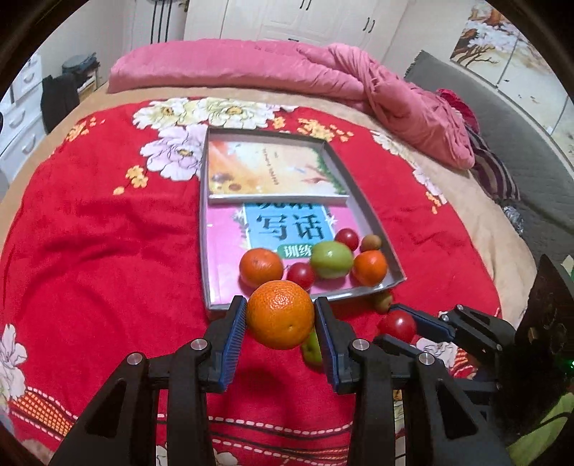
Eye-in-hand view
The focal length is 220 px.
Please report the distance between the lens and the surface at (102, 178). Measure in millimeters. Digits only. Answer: 228
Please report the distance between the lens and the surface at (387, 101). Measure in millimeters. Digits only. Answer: 552
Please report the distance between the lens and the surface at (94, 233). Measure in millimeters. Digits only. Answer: 192
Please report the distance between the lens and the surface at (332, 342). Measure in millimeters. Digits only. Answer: 82
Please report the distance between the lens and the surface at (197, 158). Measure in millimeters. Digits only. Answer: 310
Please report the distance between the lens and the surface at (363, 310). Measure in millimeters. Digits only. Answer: 239
